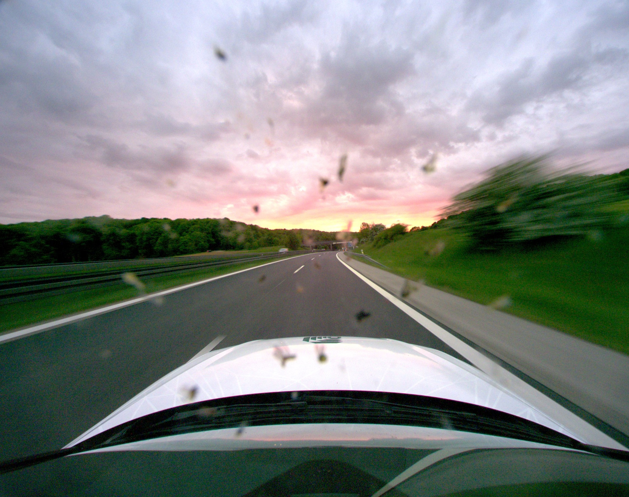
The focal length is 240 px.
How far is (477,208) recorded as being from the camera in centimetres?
1268

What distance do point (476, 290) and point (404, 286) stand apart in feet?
7.96

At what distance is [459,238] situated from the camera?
18539 millimetres

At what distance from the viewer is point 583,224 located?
31.9 feet

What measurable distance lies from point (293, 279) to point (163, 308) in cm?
640

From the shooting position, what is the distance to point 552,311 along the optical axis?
190 inches

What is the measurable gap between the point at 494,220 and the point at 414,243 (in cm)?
1544

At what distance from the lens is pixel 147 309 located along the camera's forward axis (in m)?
6.15

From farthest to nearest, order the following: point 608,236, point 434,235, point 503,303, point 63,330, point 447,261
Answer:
1. point 434,235
2. point 447,261
3. point 608,236
4. point 503,303
5. point 63,330

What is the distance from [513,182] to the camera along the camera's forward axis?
1201 centimetres

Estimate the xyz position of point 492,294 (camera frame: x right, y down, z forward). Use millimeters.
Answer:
(4820, 1295, 6545)

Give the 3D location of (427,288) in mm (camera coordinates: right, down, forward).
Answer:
(3958, 1489, 8601)

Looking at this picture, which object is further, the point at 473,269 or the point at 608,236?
the point at 473,269

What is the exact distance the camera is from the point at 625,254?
23.2ft

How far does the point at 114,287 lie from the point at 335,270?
37.6 ft

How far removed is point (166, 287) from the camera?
30.3 ft

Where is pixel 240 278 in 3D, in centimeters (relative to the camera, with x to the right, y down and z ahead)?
(-412, 163, 1233)

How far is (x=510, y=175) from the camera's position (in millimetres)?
11860

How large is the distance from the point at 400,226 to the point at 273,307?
38.3 metres

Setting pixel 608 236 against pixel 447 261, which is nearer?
pixel 608 236

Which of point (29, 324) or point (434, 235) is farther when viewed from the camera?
point (434, 235)

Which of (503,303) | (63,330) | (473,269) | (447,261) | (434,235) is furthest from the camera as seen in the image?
(434,235)

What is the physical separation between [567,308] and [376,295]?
4.21 metres
